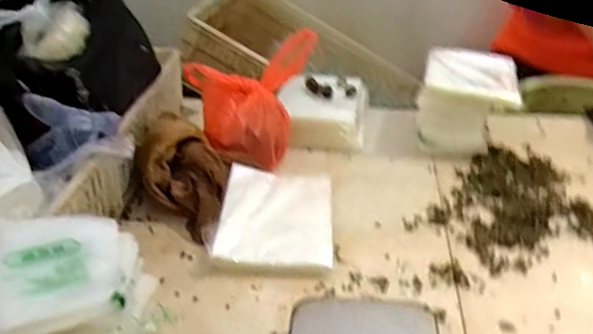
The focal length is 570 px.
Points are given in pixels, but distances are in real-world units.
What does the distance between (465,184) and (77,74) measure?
0.587 meters

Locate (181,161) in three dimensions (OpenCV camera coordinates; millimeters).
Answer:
(-162, -8, 808)

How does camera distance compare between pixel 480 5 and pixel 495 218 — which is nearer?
pixel 495 218

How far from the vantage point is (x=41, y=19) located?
757 millimetres

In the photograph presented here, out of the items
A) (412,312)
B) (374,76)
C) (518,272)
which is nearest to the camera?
(412,312)

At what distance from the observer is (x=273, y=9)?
1648 millimetres

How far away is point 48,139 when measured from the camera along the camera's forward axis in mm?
735

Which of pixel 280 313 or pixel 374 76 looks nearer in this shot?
pixel 280 313

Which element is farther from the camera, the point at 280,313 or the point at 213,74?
the point at 213,74

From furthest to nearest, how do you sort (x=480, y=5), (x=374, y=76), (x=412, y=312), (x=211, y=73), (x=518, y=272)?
(x=480, y=5)
(x=374, y=76)
(x=211, y=73)
(x=518, y=272)
(x=412, y=312)

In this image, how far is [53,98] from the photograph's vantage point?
71.4 cm

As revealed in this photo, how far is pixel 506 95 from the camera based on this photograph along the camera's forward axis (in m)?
0.926

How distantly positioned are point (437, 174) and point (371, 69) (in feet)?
2.484

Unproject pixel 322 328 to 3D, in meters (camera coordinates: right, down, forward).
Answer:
(0.026, 0.161, 0.570)

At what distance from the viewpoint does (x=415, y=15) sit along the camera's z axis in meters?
1.919

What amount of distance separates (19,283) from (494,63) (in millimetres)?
832

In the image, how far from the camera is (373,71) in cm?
163.1

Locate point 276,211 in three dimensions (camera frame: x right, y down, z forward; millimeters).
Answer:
(-27, 60, 774)

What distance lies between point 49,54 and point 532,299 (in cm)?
65.3

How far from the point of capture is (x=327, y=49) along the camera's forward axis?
5.044 feet

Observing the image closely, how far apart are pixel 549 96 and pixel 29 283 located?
4.099 feet

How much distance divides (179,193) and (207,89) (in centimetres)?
18.5

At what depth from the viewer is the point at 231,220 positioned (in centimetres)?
75.3
